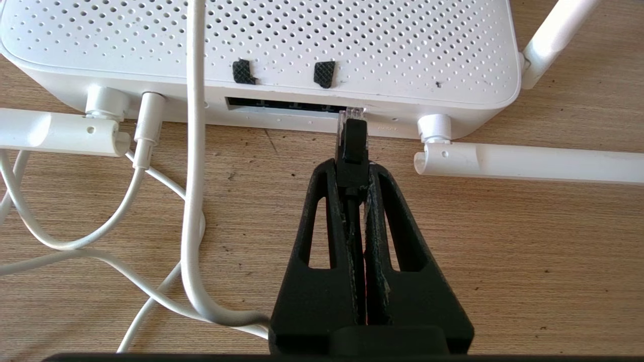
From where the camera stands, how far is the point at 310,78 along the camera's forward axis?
0.435 ft

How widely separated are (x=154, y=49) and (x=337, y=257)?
0.112 meters

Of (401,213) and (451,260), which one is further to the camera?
(451,260)

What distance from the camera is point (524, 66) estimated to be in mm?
155

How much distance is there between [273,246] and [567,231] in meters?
0.149

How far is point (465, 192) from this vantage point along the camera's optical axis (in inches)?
6.51

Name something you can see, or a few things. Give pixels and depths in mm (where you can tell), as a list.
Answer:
- flat white perforated router (261,45): 134 mm
- thick black ethernet cable (352,146)

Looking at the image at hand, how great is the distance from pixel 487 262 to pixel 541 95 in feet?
0.355

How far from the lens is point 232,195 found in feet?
0.493

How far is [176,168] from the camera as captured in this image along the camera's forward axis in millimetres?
152

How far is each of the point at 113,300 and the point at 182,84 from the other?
94 millimetres

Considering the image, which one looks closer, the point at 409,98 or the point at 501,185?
the point at 409,98

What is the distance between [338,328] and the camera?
6.9cm

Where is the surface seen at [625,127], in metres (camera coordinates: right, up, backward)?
(0.178, 0.036, -0.187)

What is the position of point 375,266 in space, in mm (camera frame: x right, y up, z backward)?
(14, -21, -86)

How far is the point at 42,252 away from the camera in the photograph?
137mm

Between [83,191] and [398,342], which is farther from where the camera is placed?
[83,191]

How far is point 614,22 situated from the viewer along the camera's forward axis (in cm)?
21.4
